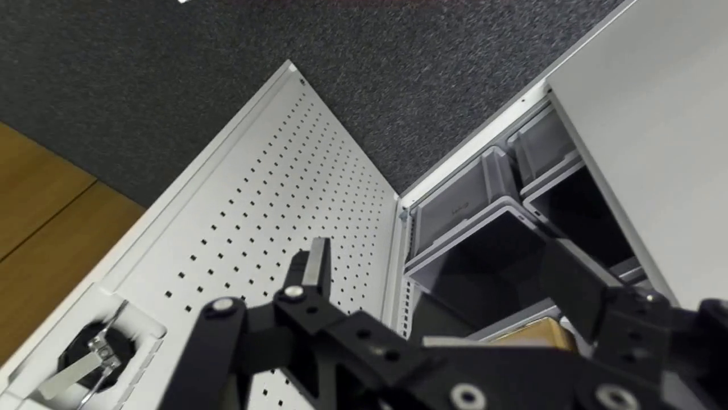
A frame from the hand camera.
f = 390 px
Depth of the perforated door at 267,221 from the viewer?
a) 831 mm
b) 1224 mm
a)

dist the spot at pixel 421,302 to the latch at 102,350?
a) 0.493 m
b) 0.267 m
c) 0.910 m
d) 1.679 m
c)

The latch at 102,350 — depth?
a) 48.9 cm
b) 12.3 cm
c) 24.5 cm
a)

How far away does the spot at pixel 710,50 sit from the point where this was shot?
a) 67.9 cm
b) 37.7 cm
a)

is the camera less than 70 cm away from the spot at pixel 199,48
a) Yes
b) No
b)

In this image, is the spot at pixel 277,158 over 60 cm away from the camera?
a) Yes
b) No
a)

